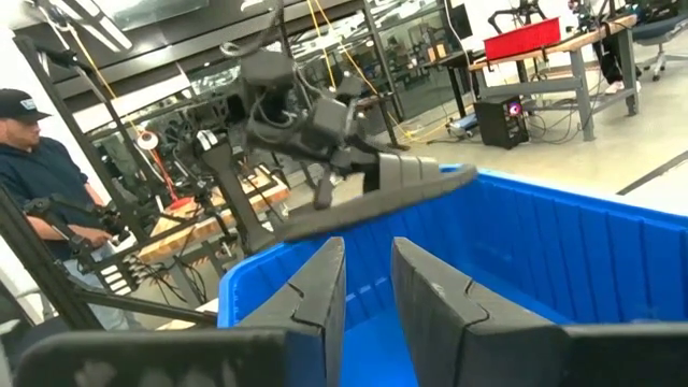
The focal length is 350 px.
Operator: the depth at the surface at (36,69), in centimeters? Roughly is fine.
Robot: Its depth is about 154 centimeters.
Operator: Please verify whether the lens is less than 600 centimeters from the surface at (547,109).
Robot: yes
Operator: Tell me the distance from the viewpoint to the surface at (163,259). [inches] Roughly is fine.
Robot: Around 66 inches.
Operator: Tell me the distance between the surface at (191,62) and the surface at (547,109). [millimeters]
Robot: Somewhere around 4163 millimeters.
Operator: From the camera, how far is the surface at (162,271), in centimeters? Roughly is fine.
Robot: Depth: 173 centimeters.
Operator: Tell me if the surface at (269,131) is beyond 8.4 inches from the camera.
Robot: yes
